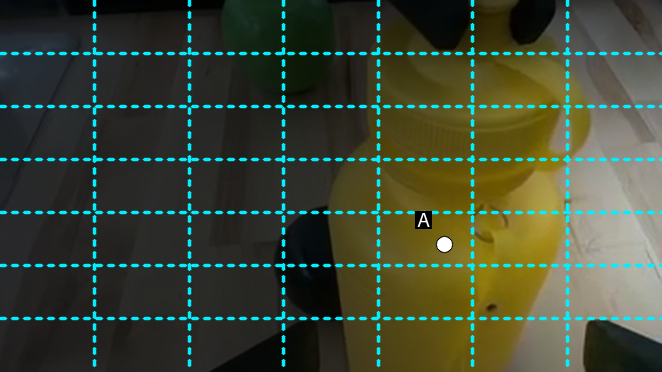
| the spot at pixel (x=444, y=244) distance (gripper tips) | 3 centimetres |
